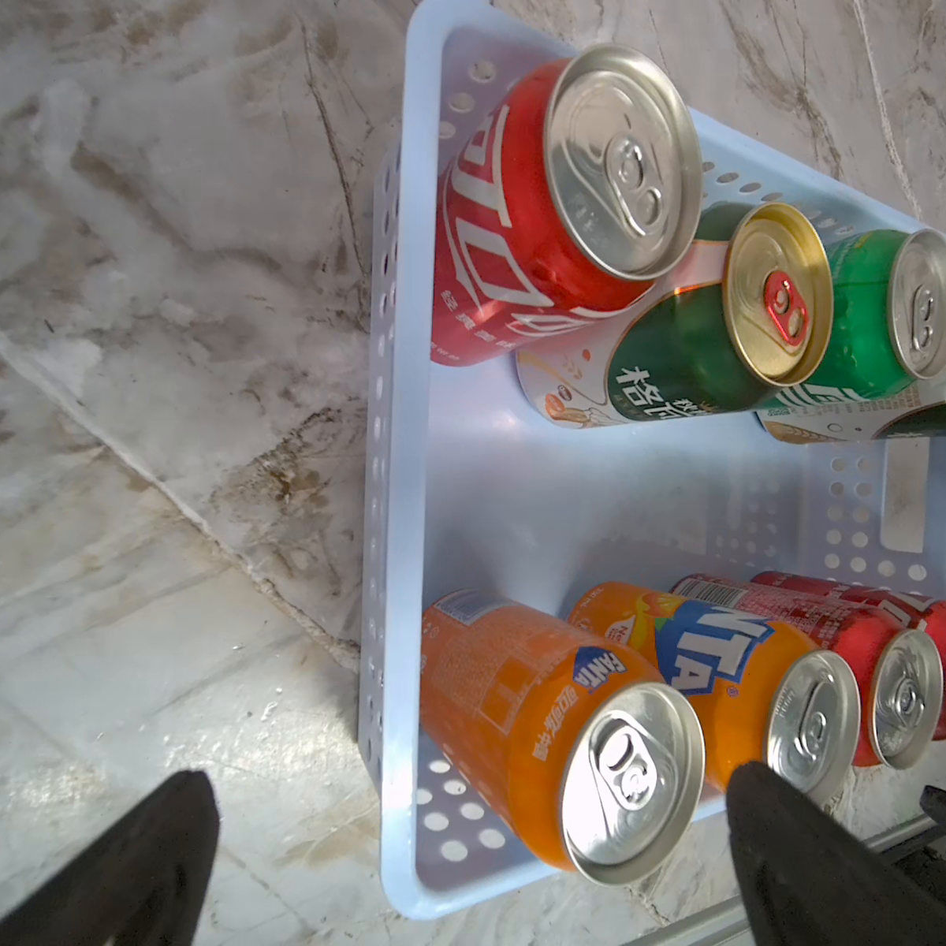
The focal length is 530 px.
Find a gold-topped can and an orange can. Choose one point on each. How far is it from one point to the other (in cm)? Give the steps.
Gold-topped can: at (723, 337), depth: about 16.3 cm
Orange can: at (554, 717), depth: about 14.8 cm
Gap in the image plane: about 11.7 cm
Depth gap = 16.3 - 14.8 = 1.5 cm
Distance = sqrt(gap in the image plane^2 + depth gap^2) = sqrt(11.7^2 + 1.5^2) = 11.8 cm
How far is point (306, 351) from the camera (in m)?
0.214
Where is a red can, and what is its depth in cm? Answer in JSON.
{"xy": [570, 185], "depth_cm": 13.3}
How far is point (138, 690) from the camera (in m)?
0.193
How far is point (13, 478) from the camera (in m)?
0.174
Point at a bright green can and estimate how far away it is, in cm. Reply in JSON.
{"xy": [896, 277], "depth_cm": 20.0}
